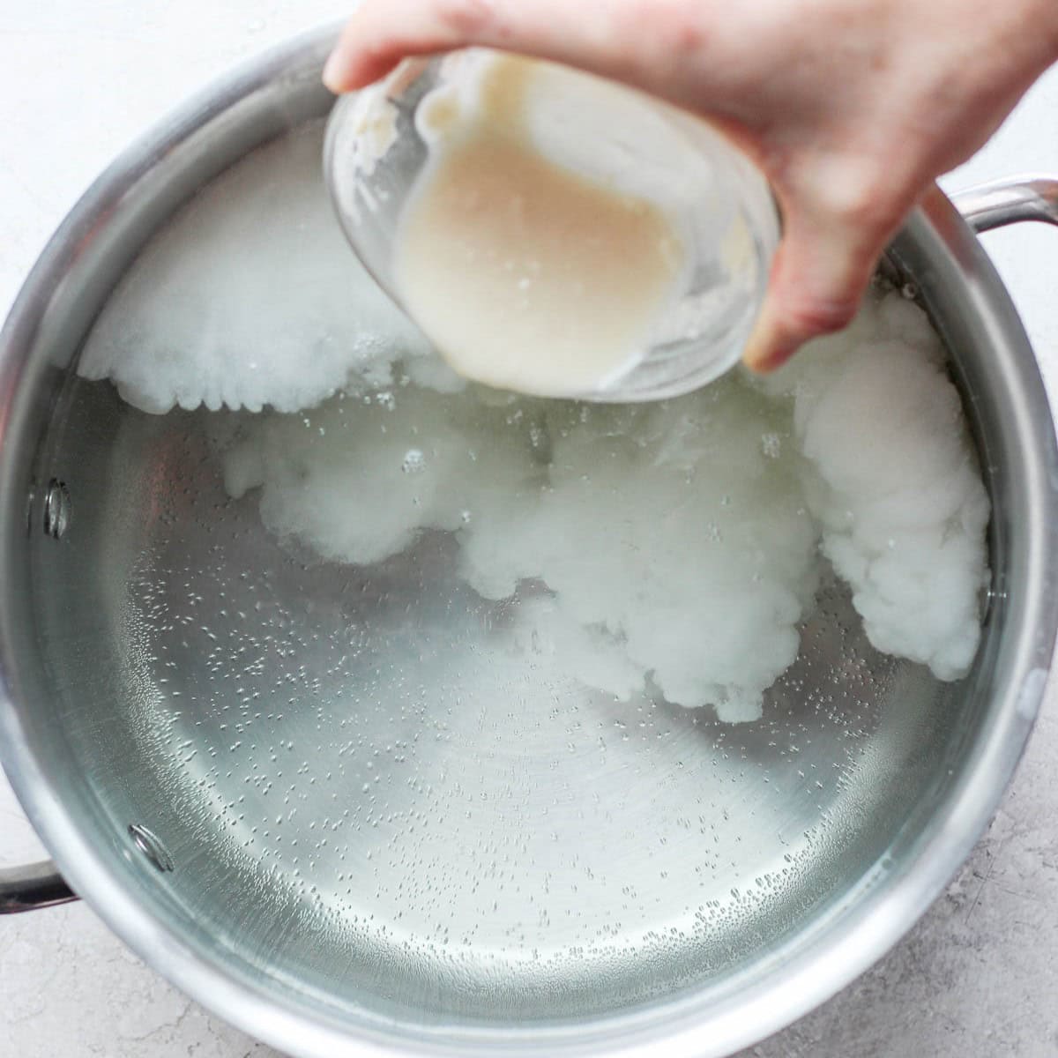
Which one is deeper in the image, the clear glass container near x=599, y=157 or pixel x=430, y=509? pixel x=430, y=509
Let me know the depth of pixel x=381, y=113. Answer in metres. 0.330 m
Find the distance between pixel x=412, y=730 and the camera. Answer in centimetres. 40.5 cm
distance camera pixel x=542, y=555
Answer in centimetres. 40.8 cm
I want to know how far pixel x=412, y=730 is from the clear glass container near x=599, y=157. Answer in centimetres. 15.8 cm
